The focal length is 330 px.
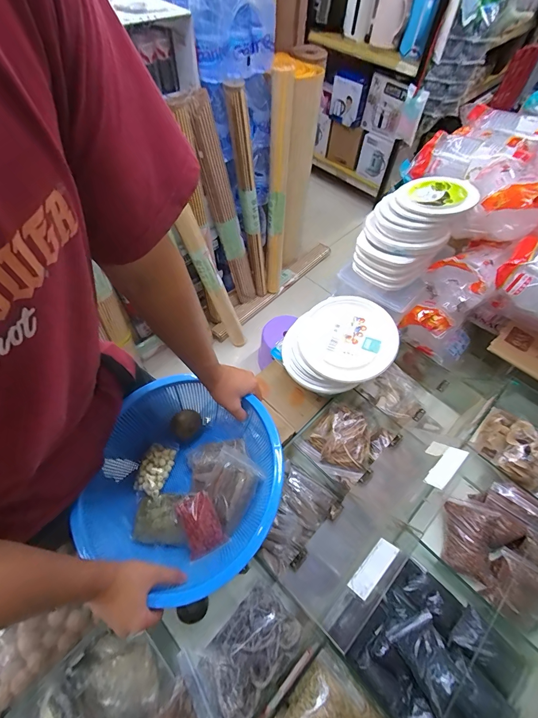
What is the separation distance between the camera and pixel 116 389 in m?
0.530

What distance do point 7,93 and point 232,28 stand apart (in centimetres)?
117.8

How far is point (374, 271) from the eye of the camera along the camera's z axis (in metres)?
0.745

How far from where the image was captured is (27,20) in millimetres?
164

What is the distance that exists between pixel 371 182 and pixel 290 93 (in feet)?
3.391

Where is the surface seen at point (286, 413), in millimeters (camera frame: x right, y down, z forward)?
(45, 142, 856)

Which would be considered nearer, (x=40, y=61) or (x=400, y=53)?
(x=40, y=61)

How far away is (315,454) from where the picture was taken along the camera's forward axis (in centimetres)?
76.4

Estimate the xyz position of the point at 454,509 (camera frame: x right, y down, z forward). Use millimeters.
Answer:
(338, 274, 600)

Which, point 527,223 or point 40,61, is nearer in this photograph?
point 40,61

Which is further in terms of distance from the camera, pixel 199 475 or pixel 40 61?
pixel 199 475

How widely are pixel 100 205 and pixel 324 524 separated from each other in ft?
2.161

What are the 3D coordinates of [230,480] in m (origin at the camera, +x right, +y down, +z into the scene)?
(-0.071, 0.227, 0.615)

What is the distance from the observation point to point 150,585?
1.577 ft

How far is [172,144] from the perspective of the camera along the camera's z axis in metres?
0.307

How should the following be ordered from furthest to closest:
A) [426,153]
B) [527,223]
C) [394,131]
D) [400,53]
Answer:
[394,131], [400,53], [426,153], [527,223]

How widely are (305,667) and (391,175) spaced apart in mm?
2173

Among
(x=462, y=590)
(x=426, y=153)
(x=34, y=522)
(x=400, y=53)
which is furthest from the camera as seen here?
(x=400, y=53)

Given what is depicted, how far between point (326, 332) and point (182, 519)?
1.587 ft

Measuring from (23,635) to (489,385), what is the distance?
3.260 feet

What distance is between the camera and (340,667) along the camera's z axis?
0.471 m

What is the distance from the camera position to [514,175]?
0.677m

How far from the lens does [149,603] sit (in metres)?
0.472
